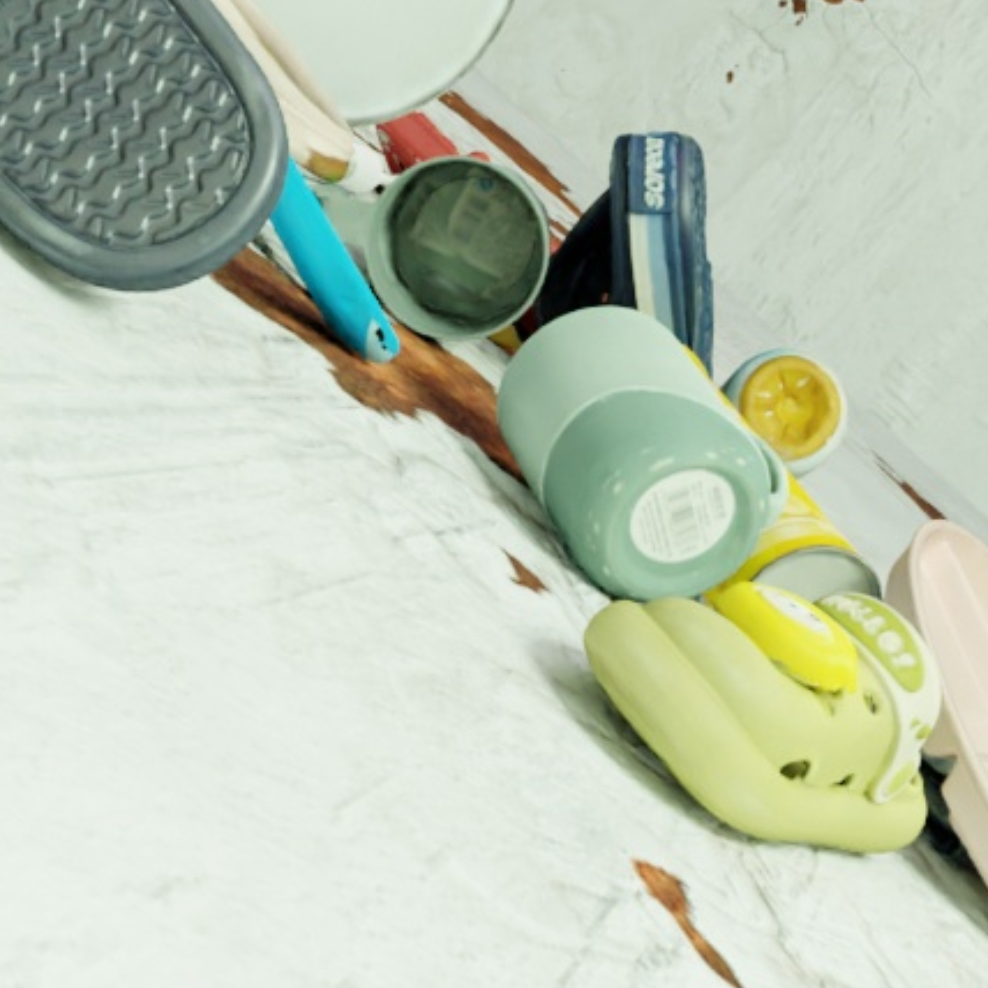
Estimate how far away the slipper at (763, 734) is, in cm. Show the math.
Edge pixels: (594, 678), (941, 678)
Real span across the view ≈ 11.5 cm
Span in the image = 941 - 594 = 347 px
Focal length ≈ 2120 px
Depth = focal length * real span / span in the image = 2120 * 11.5 / 347 = 70.3 cm
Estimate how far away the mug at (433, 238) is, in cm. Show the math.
Edge pixels: (332, 226), (549, 226)
Real span across the view ≈ 10.3 cm
Span in the image = 549 - 332 = 217 px
Depth = focal length * real span / span in the image = 2120 * 10.3 / 217 = 100.6 cm
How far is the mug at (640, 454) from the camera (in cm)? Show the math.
Edge pixels: (529, 336), (728, 579)
Real span across the view ≈ 12.4 cm
Span in the image = sqrt((728 - 529)^2 + (579 - 336)^2) = 314 px
Depth = focal length * real span / span in the image = 2120 * 12.4 / 314 = 83.7 cm
